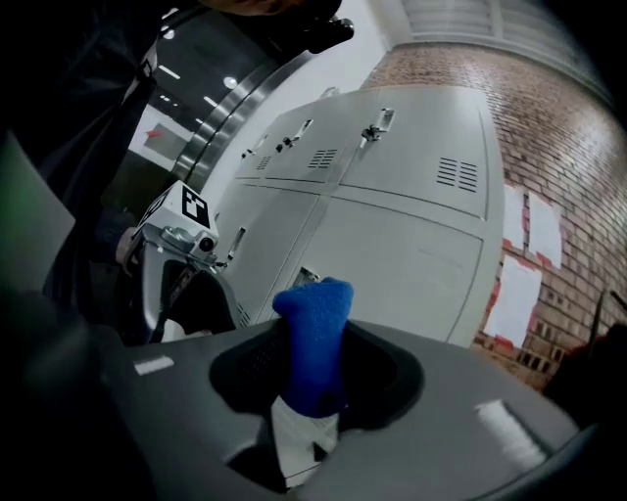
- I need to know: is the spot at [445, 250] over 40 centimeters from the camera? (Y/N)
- N.
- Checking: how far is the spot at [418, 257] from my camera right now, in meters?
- About 0.177 meters.
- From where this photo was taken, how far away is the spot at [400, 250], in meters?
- About 0.194 meters.
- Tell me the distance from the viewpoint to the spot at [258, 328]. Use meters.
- About 0.076 meters.
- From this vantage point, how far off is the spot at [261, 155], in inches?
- About 24.8 inches.
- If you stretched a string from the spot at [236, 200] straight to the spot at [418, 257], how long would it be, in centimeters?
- About 66.4 centimeters.
